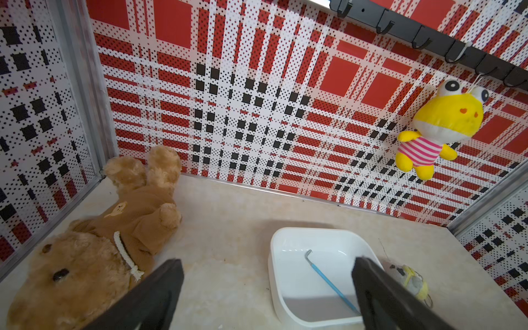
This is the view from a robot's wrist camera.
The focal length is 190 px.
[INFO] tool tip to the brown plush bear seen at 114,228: 29.6 centimeters
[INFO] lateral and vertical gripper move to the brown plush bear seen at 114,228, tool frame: 22.9 centimeters to the left / 12.1 centimeters down
